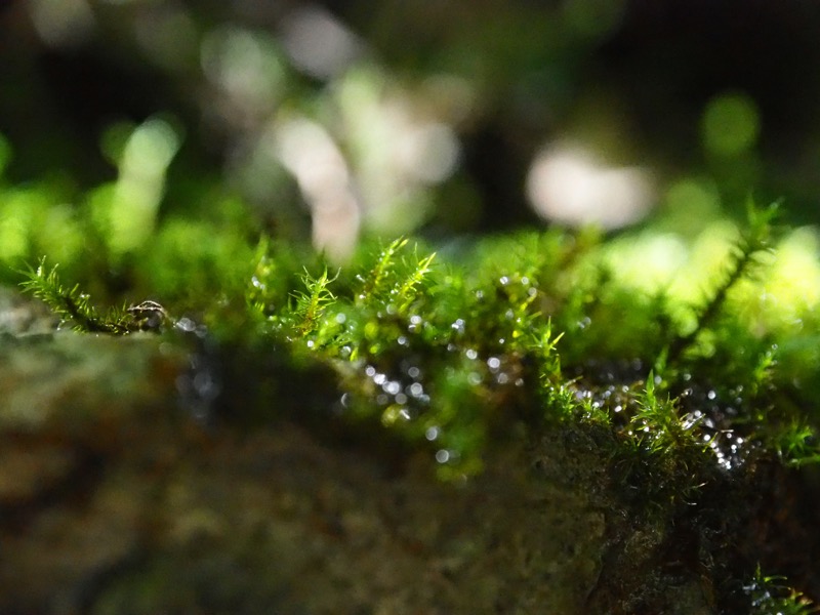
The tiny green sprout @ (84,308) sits 106 millimetres from the camera.
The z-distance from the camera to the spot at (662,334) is 125 millimetres.
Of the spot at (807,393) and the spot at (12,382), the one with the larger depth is the spot at (807,393).
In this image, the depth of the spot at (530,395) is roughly 97 millimetres.
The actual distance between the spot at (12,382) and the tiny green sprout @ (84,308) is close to 22 millimetres.
